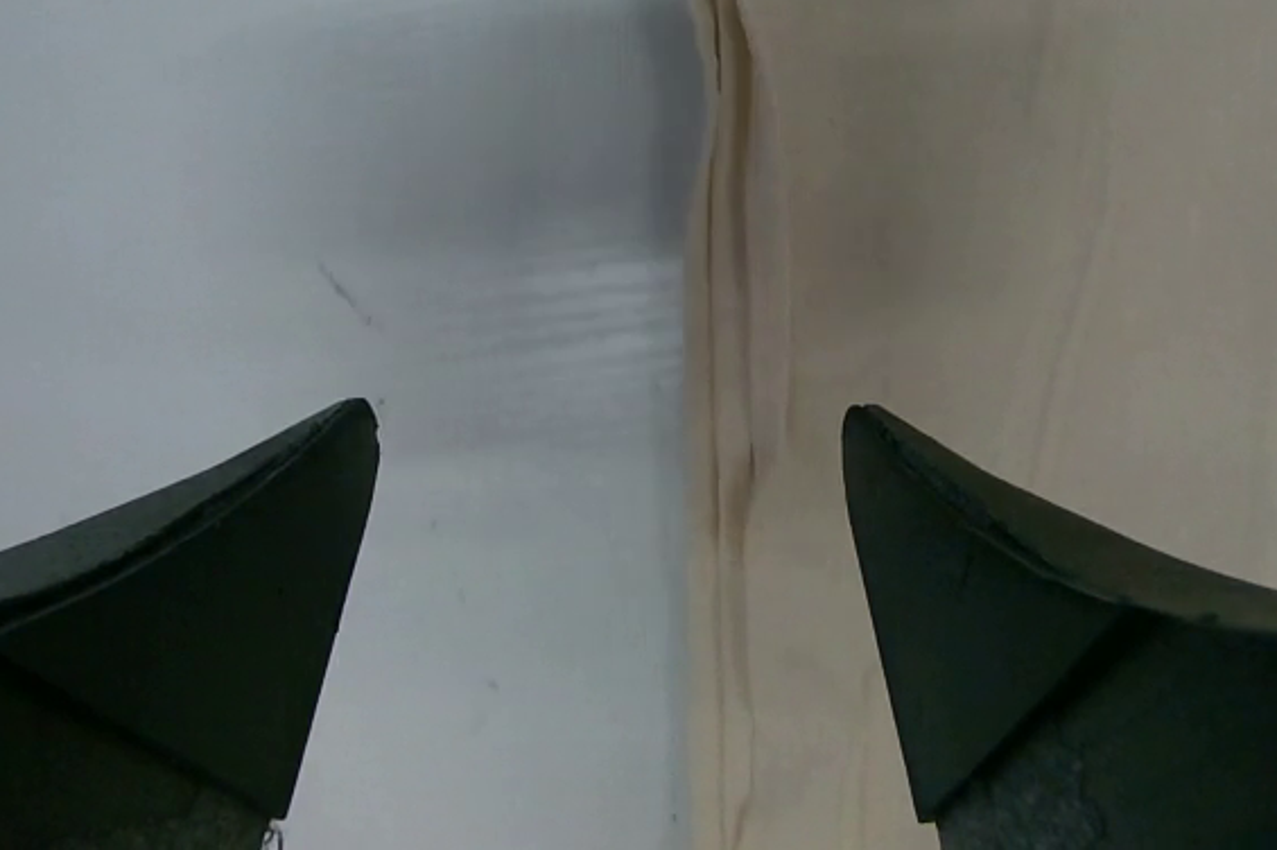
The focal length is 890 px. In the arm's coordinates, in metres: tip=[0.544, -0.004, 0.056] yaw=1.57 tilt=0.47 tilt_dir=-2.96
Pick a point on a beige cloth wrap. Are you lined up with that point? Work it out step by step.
Beige cloth wrap: at (1036, 193)
Going straight down, the gripper lands at: (641, 311)
Offset right in the image ≈ 0.077 m
Offset up in the image ≈ 0.029 m
Image right, in the arm's axes = (cos(yaw), sin(yaw)) = (cos(1.57), sin(1.57)) = (0.001, 1.000)
Image up, in the arm's axes = (-sin(yaw), cos(yaw)) = (-1.000, 0.001)
Move = offset right · image right + offset up · image up = 0.077 · (0.001, 1.000) + 0.029 · (-1.000, 0.001) = (-0.029, 0.077) m
New position = tip + move = (0.544, -0.004) + (-0.029, 0.077) = (0.515, 0.073) m
Distance to move = √((-0.029)² + 0.077²) = 0.082 m
Lined up (within 0.02 m)? 0.082 ≥ 0.02, so no
